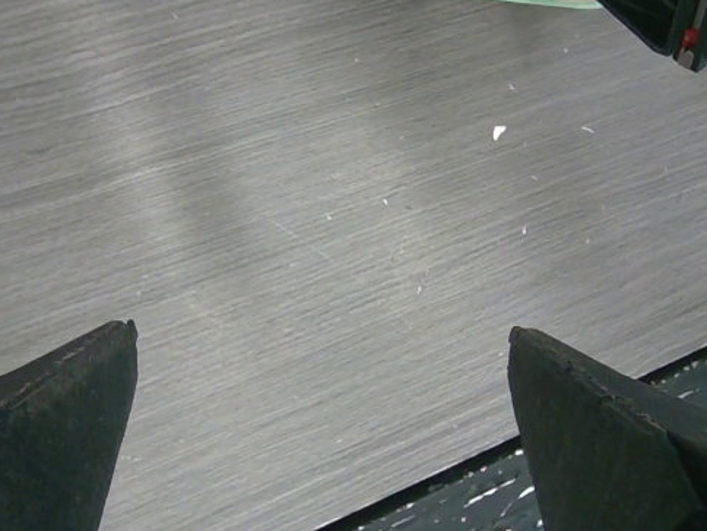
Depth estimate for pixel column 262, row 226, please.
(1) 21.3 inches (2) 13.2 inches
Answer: 2
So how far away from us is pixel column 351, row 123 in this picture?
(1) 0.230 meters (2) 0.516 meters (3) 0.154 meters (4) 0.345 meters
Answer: 4
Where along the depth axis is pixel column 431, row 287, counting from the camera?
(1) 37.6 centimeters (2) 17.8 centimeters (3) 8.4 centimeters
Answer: 1
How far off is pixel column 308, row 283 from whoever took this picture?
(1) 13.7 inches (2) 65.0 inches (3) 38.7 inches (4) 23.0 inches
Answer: 1
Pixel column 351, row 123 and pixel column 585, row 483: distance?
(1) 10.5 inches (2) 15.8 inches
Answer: 1
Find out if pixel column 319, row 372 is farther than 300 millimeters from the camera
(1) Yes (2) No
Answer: 1
